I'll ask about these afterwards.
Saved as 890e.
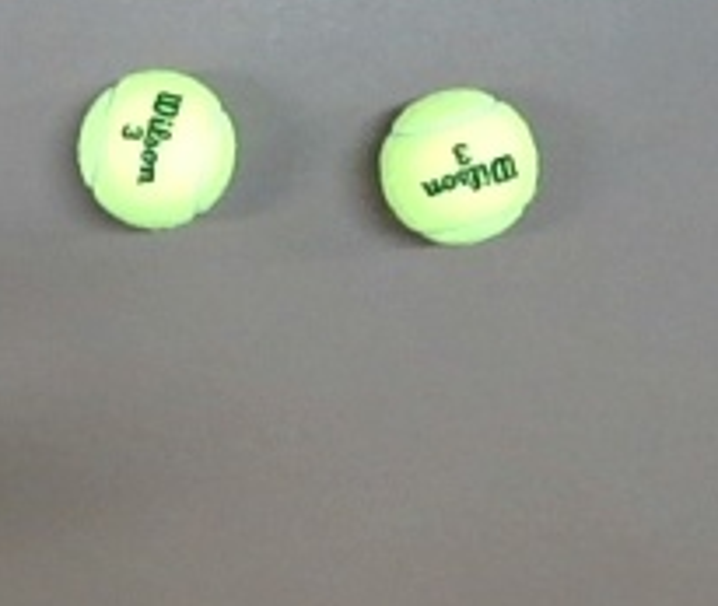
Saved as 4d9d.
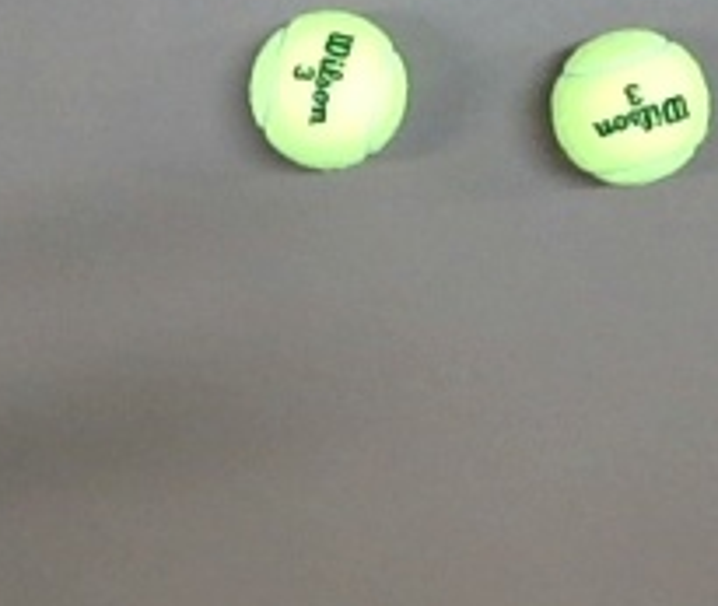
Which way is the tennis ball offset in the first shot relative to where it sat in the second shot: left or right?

Left

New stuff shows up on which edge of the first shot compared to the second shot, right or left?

Right

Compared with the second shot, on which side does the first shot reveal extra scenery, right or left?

Right

